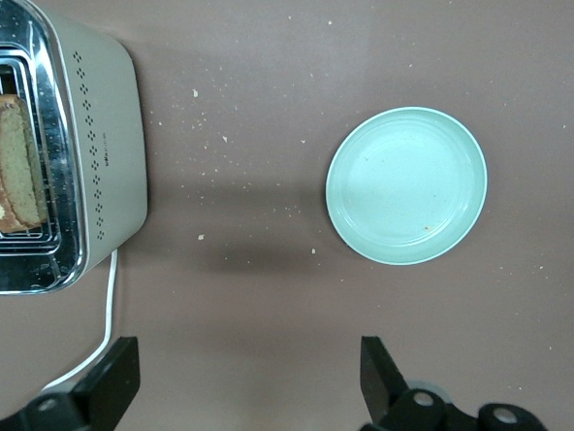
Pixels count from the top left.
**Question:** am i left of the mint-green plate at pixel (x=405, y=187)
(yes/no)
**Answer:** Yes

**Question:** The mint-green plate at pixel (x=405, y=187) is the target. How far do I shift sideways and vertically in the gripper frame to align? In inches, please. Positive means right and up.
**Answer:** (7.0, 2.1)

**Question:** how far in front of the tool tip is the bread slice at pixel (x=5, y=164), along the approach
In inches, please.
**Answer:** 4.1

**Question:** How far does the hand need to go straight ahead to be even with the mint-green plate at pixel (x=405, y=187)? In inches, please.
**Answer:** 12.7

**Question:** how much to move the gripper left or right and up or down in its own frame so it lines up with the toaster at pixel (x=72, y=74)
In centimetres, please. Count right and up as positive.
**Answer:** (-15.5, 15.3)

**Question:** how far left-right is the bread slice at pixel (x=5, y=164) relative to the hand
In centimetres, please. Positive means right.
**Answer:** -18.0

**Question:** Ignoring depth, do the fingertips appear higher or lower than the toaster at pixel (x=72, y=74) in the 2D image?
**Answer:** Lower

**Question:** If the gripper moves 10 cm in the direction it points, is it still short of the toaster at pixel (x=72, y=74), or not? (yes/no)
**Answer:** Yes

